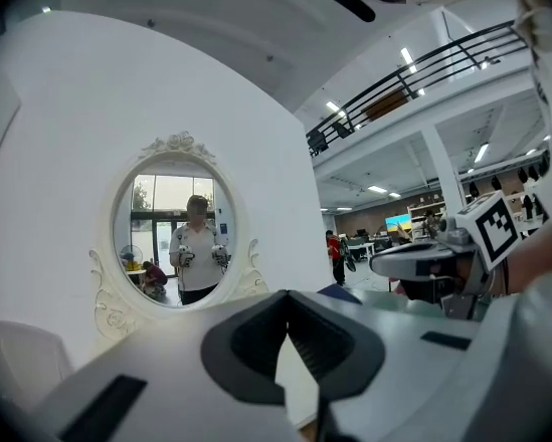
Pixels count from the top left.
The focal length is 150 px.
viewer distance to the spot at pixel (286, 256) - 72.0 cm
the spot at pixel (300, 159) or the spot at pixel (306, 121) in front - The spot at pixel (300, 159)
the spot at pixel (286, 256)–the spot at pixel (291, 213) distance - 22.5 cm
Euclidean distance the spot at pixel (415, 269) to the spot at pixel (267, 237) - 58.5 cm
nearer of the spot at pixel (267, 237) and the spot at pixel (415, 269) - The spot at pixel (415, 269)
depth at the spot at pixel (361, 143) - 211.6 cm
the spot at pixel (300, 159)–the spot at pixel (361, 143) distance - 194.8 cm
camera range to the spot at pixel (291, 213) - 78.9 cm
